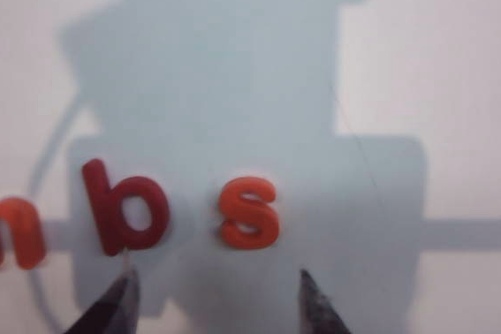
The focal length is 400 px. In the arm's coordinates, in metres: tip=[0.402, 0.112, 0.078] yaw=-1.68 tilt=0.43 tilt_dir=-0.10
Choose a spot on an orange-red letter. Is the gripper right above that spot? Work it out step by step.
Orange-red letter: at (241, 209)
Spot straight below the gripper: (230, 220)
Error right in the picture ≈ 0.005 m
Error up in the picture ≈ 0.005 m
Picture right, in the arm's axes = (cos(yaw), sin(yaw)) = (cos(-1.68), sin(-1.68)) = (-0.109, -0.994)
Picture up, in the arm's axes = (-sin(yaw), cos(yaw)) = (0.994, -0.109)
Move = error right × picture right + error up × picture up = 0.005 × (-0.109, -0.994) + 0.005 × (0.994, -0.109) = (0.004, -0.006) m
Goal = tip + move = (0.402, 0.112) + (0.004, -0.006) = (0.406, 0.106) m
Length of the move = √(0.004² + (-0.006)²) = 0.007 m
Lined up (within 0.02 m)? 0.007 < 0.02, so yes
